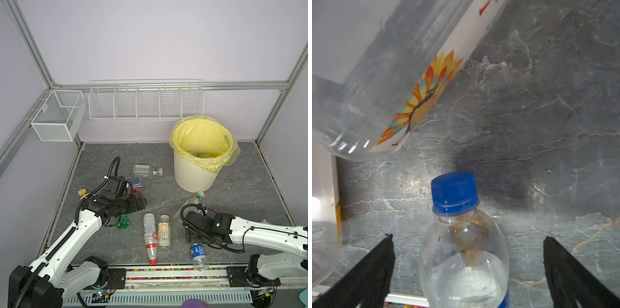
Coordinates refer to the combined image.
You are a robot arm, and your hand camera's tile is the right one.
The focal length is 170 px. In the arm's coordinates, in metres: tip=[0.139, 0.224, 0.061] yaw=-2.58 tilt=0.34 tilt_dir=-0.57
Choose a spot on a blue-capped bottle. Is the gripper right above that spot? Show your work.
Blue-capped bottle: at (463, 266)
Where the gripper would land: (470, 228)
Gap right in the image: about -0.003 m
Gap up in the image: about -0.018 m
Image right, in the arm's axes = (cos(yaw), sin(yaw)) = (cos(-2.58), sin(-2.58)) = (-0.846, -0.533)
Image up, in the arm's axes = (-sin(yaw), cos(yaw)) = (0.533, -0.846)
Move = gap right * image right + gap up * image up = -0.003 * (-0.846, -0.533) + (-0.018) * (0.533, -0.846) = (-0.007, 0.017) m
Target = tip + move = (0.139, 0.224) + (-0.007, 0.017) = (0.132, 0.241) m
Distance to move = sqrt((-0.007)^2 + 0.017^2) = 0.018 m
Lined up (within 0.02 m)? 0.018 < 0.02, so yes
